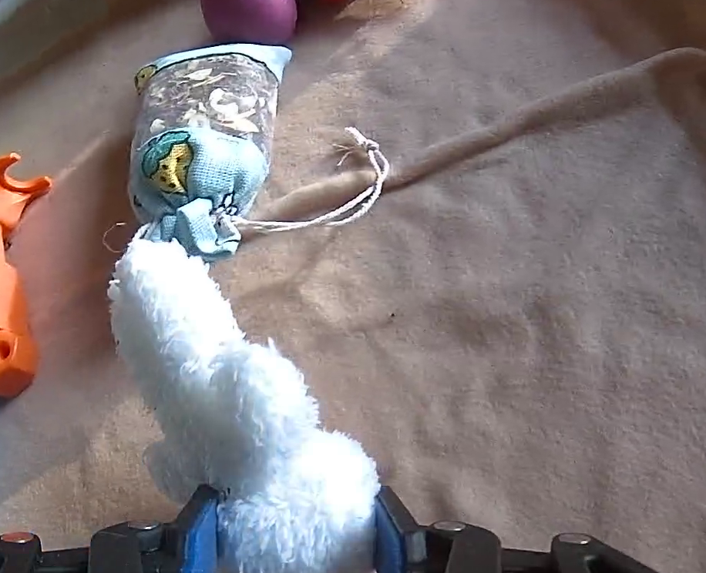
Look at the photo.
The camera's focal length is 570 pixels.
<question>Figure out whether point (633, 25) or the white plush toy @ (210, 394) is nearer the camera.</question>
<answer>the white plush toy @ (210, 394)</answer>
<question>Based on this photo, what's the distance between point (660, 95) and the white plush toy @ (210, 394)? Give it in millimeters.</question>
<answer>200 mm</answer>
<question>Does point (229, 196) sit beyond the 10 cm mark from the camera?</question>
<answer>yes</answer>
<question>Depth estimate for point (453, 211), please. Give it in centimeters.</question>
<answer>20.5 cm</answer>
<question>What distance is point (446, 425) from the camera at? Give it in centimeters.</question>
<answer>17.1 cm</answer>
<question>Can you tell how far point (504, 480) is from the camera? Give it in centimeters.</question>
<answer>15.8 cm</answer>
